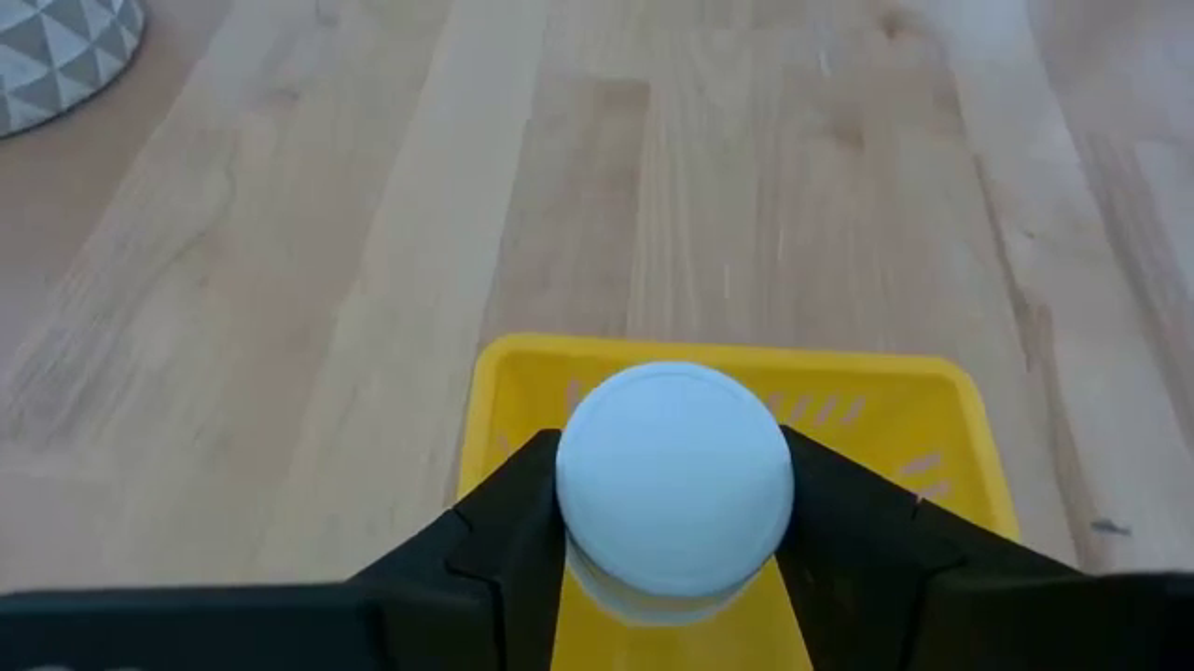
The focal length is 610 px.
What's the minimum gripper opening that fits around the white cap, in metres? Just the number. Answer: 0.034
Please compute the straight-line distance between the white cap at 674,463 and the basket at 888,409. (in metres) Just the number. Answer: 0.085
At what distance from the camera does the white cap appear, in metres? Just the number. Answer: 0.086
